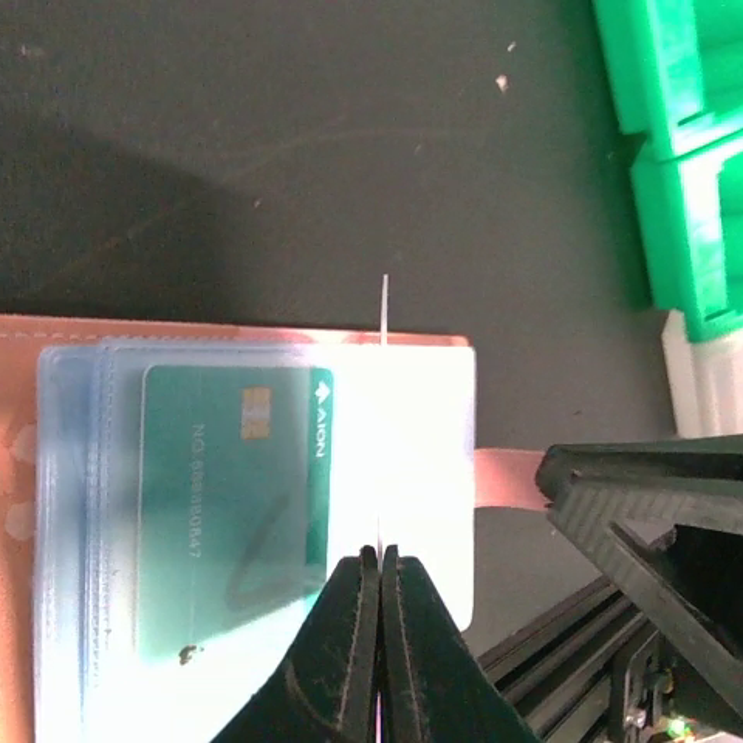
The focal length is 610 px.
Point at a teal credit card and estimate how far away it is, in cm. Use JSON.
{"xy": [236, 437], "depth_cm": 12.7}
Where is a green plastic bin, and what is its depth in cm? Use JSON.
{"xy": [678, 92], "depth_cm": 29.0}
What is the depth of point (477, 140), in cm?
22.0
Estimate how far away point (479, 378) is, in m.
0.227
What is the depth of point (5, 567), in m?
0.099
